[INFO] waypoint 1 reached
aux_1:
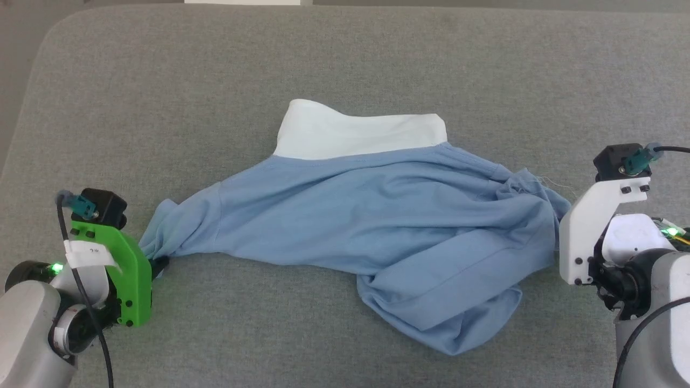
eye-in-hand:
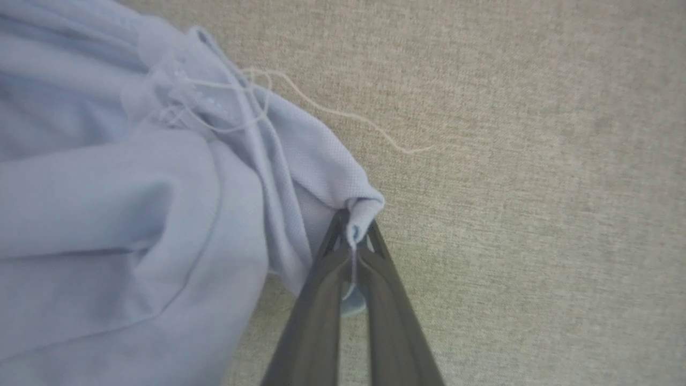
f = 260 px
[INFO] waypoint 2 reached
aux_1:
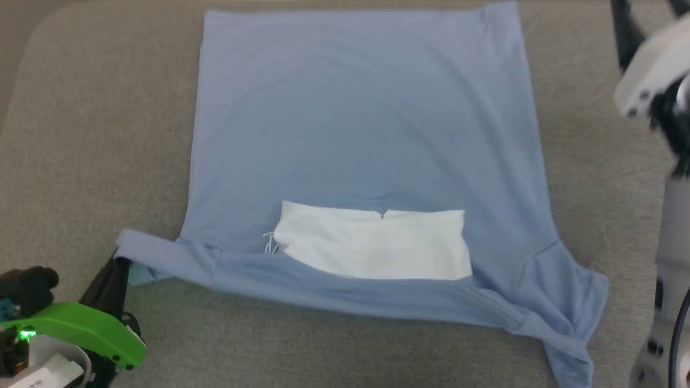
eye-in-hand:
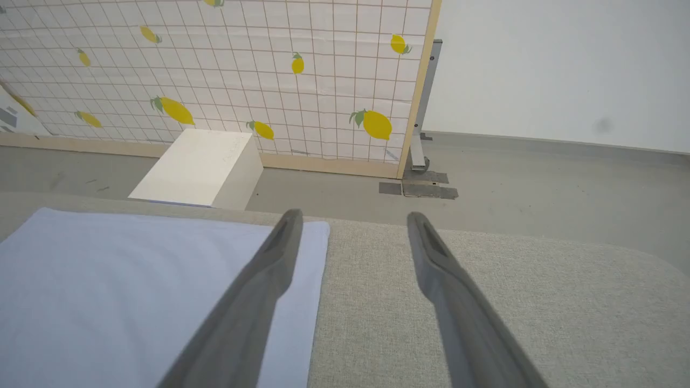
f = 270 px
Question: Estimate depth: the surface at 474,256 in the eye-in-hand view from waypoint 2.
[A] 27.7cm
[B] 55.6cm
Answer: [A]

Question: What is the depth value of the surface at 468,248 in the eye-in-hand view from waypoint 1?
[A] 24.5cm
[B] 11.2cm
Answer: [B]

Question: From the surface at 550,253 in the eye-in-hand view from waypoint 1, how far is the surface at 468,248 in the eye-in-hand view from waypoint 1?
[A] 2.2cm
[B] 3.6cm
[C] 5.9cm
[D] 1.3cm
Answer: [B]

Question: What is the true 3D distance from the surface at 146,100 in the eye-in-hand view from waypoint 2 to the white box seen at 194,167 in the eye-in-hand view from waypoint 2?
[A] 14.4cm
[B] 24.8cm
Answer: [B]

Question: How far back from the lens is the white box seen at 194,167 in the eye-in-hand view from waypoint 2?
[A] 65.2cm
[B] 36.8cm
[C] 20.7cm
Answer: [A]

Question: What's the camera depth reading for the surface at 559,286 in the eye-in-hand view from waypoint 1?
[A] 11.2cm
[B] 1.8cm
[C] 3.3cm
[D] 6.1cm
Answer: [A]

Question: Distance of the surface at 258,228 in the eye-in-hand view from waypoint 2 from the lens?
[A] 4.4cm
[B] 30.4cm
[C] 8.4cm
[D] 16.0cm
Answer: [B]

